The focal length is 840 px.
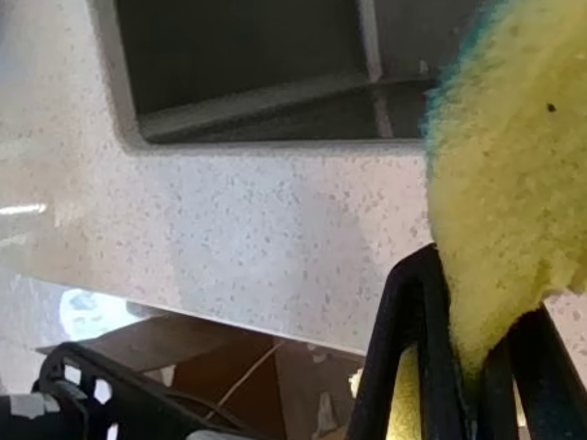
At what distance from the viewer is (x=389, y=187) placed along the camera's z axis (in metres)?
0.369

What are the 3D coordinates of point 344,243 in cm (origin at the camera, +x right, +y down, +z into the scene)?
(2.4, 1.2, 39.9)

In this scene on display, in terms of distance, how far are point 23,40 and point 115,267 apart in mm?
168

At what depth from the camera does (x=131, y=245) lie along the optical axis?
55.4cm

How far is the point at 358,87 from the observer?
0.653 metres

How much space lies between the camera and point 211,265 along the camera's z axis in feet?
1.600

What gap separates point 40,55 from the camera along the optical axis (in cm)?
59.2

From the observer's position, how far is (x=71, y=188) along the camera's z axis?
0.604 m

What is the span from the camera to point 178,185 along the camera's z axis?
497 mm

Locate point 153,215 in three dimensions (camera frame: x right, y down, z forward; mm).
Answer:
(-84, -1, 528)

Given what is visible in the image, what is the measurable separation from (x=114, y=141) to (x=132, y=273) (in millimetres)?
85

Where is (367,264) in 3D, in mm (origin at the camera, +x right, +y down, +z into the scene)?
(34, 21, 389)

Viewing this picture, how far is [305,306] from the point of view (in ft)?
1.417

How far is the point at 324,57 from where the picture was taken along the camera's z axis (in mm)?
640
